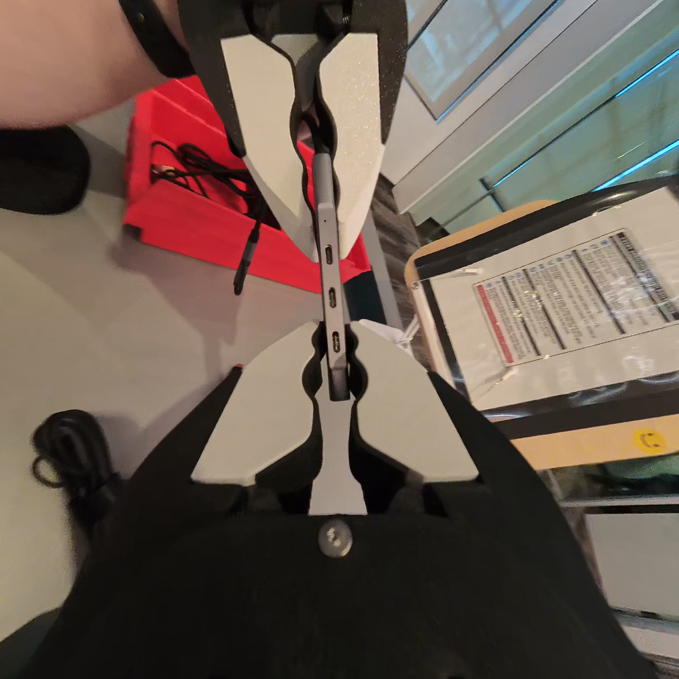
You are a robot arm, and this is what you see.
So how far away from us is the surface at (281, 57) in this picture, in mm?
Roughly 118 mm from the viewpoint.
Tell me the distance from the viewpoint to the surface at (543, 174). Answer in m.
That's 3.839 m.
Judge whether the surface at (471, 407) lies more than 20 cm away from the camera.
No
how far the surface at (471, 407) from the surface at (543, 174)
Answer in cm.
approx 514.5 cm
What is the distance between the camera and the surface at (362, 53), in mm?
I'd say 122 mm.
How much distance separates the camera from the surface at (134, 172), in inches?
Around 11.2 in.
